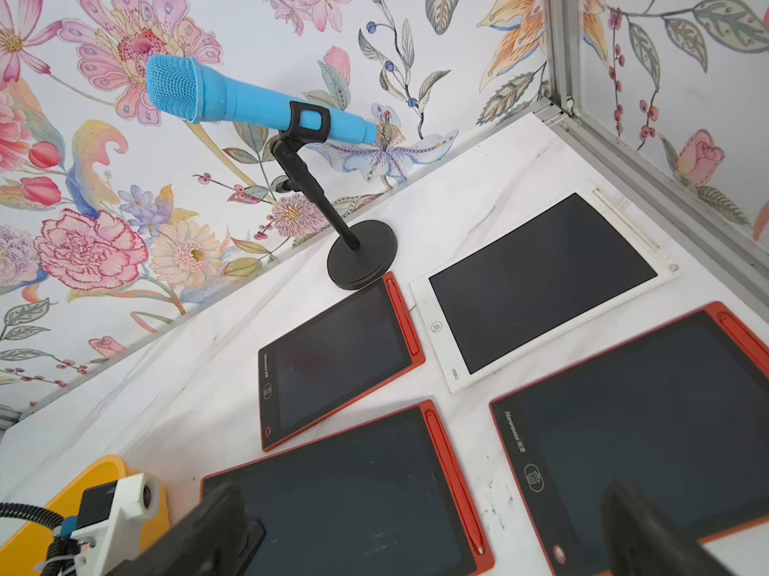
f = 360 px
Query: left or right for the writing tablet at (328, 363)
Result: left
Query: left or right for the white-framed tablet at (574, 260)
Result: right
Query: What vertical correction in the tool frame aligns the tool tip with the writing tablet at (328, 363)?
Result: down 0.176 m
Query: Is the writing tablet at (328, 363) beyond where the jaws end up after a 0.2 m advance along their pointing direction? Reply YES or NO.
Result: YES
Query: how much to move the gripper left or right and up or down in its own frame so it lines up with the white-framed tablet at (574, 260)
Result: right 0.170 m; down 0.046 m
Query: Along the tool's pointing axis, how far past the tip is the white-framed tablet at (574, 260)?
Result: about 0.316 m
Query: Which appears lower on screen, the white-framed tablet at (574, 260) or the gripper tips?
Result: the gripper tips
